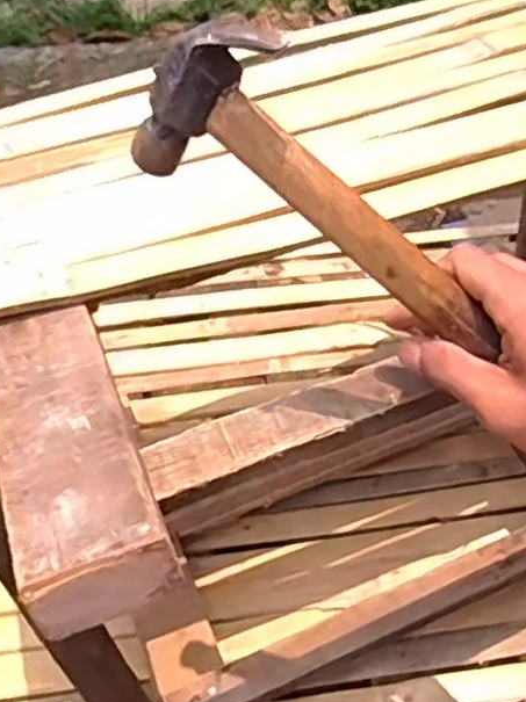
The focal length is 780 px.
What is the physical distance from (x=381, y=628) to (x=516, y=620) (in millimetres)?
140

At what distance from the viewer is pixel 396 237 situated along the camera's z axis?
1.119 ft

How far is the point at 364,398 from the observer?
419 millimetres

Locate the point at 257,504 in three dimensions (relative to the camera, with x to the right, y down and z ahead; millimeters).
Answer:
(-3, 141, 727)

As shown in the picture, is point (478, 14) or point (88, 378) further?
point (478, 14)

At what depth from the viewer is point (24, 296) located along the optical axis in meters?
0.44

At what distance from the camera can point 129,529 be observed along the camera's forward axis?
0.33m

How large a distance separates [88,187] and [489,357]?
28.9 centimetres

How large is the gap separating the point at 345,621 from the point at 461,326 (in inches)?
14.25

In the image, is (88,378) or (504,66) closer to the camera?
(88,378)

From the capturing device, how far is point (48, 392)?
398mm

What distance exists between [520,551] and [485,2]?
464 mm

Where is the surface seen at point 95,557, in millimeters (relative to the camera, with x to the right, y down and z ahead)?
(-65, 82, 323)

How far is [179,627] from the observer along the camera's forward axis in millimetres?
680

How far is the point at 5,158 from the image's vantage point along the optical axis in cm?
56.0

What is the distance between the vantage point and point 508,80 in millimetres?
559

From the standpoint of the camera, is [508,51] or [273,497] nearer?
[508,51]

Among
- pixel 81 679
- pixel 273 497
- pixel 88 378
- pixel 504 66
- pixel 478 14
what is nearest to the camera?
pixel 88 378

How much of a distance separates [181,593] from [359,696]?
0.17m

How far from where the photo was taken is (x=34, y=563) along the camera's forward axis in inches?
12.75

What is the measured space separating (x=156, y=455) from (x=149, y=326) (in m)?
0.58

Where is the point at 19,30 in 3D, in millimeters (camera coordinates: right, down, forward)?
(-682, -913, 2332)

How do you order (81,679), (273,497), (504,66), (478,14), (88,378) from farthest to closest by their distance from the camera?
(273,497) → (478,14) → (504,66) → (81,679) → (88,378)
